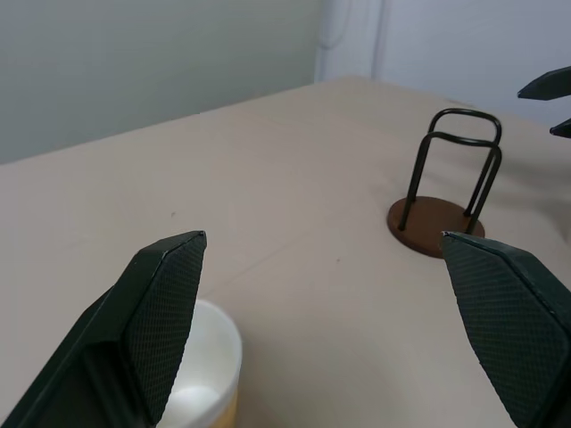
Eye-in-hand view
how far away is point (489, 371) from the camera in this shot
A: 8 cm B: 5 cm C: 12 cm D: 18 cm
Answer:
A
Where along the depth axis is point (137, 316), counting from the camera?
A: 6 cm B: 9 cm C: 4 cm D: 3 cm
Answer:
A
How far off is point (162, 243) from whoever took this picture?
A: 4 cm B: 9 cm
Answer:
B
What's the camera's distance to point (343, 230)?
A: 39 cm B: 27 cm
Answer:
A
